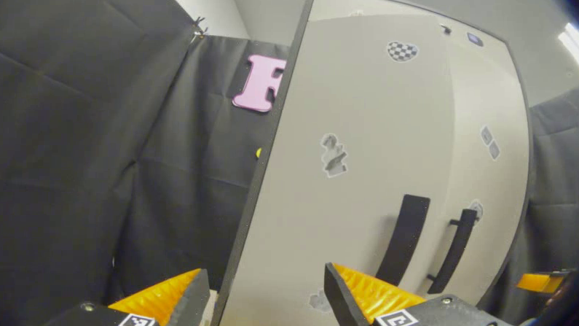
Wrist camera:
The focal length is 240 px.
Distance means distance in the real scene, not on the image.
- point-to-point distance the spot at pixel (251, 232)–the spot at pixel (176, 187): 69.7 cm
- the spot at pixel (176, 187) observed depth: 88.8 cm
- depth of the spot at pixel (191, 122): 95.4 cm
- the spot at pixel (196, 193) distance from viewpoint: 90.0 cm
